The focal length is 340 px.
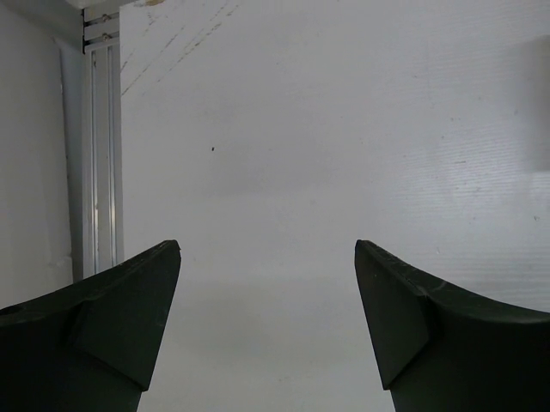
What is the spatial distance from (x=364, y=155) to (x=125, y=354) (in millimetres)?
304

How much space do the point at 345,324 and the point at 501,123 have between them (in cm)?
24.9

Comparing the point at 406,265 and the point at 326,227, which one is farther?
the point at 326,227

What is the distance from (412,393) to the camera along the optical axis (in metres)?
0.088

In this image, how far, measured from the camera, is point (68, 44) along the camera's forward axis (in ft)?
1.672

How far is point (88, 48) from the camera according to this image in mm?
489

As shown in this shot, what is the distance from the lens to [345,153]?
357 millimetres

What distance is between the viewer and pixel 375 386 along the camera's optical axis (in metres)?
0.331

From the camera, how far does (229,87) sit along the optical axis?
40.1cm

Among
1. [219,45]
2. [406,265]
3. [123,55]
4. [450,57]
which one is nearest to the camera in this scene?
[406,265]

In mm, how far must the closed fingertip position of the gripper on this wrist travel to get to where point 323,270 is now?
217

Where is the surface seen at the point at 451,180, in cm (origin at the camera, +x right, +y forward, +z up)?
(17.0, 32.6, 2.9)

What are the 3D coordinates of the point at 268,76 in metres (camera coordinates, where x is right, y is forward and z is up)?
(-0.010, 0.388, 0.155)

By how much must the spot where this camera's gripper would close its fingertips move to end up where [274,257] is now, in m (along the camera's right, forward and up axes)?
(0.003, 0.221, -0.035)

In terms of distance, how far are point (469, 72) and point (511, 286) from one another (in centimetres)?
20.9

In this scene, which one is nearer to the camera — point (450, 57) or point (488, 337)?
point (488, 337)

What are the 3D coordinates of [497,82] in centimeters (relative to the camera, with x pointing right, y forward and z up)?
(21.2, 32.1, 12.4)

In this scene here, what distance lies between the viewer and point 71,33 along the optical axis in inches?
20.00

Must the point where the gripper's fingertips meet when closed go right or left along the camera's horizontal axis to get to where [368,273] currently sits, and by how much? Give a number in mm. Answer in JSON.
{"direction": "right", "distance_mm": 40}

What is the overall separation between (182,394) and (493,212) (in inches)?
15.23

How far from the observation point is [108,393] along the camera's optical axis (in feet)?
0.291

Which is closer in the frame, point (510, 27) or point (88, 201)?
point (510, 27)

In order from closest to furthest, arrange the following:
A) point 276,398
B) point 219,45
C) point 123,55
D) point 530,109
point 530,109, point 276,398, point 219,45, point 123,55

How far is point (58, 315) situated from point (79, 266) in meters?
0.516

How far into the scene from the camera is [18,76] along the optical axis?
47.7cm

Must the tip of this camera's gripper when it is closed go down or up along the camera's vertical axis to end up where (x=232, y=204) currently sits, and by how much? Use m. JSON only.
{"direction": "up", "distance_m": 0.023}

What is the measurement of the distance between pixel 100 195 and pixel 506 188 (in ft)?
1.594
